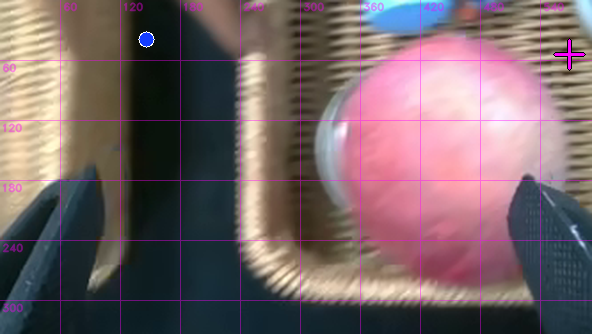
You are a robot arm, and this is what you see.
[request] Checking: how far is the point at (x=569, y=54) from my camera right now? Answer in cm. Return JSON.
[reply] {"result_cm": 26.0}
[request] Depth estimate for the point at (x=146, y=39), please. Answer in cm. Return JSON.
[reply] {"result_cm": 28.4}
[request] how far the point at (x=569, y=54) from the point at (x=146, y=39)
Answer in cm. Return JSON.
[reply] {"result_cm": 19.2}
